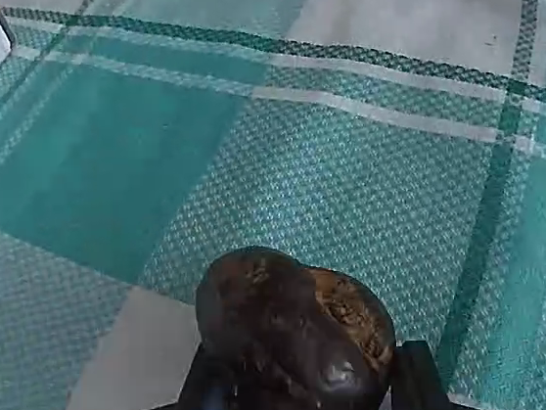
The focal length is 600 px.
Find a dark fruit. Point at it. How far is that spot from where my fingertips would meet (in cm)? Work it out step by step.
Where the fingertips would meet: pixel (315, 370), depth ≈ 12.9 cm
Dark fruit: pixel (302, 338), depth ≈ 11.0 cm
Forward = object depth - fingertip depth = 11.0 - 12.9 = -1.9 cm
Right of the fingertips ≈ -0.2 cm
Down from the fingertips ≈ -1.2 cm
Straight-line distance = sqrt(forward^2 + right^2 + down^2) = sqrt((-1.9)^2 + (-0.2)^2 + (-1.2)^2) = 2.3 cm
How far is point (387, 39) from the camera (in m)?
0.192
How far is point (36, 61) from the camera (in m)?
0.215
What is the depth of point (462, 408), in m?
0.094
